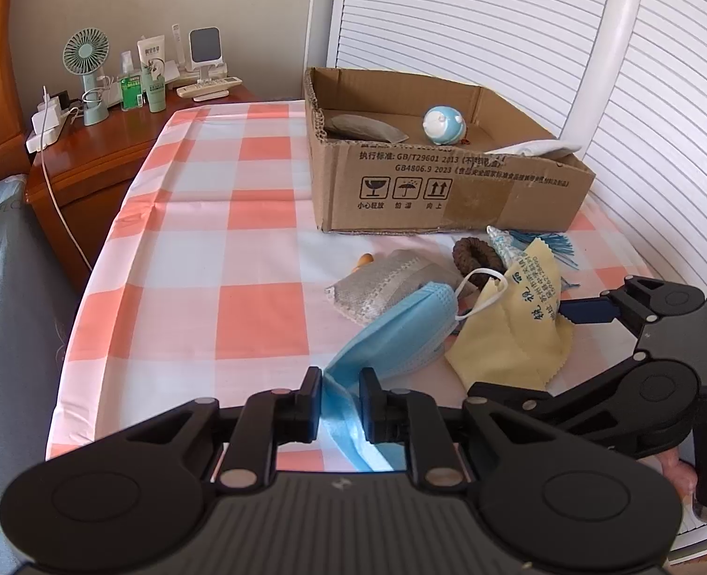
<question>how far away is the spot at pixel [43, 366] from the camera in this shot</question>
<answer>~321 millimeters</answer>
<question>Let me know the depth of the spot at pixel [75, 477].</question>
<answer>~45 millimeters</answer>
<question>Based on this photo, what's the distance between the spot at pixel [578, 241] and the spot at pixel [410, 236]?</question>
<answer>~195 millimeters</answer>
